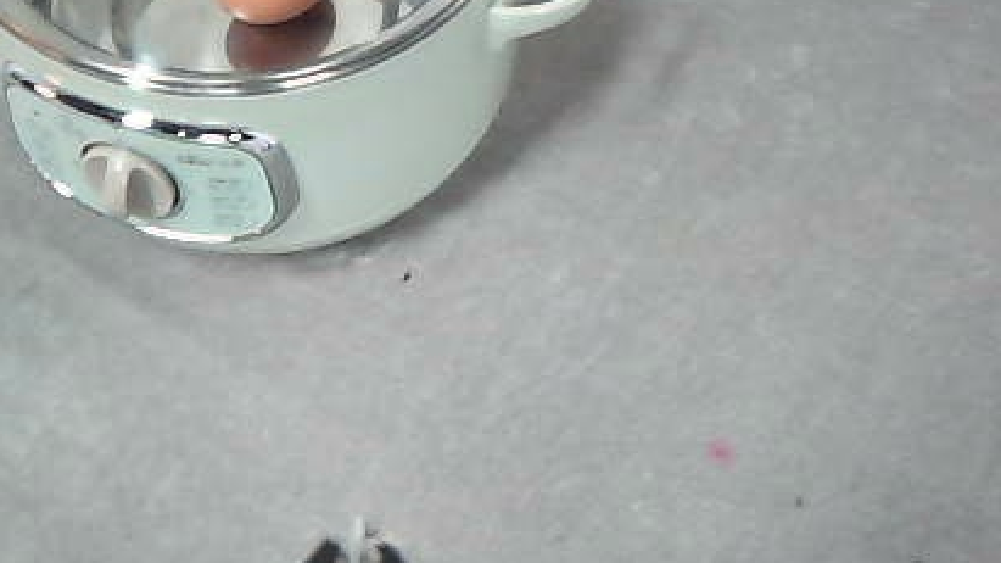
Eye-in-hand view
Query: Which edge of the photo, right or left, is the knob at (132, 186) nearer to?
(A) right (B) left
Result: (B) left
Query: Which way, right or left, is the wrong direction to pan the camera to centre the knob?
(A) right (B) left
Result: (A) right
Query: To move the pot at (208, 130) toward the middle of the image, do I slide it right or left?
(A) right (B) left
Result: (A) right
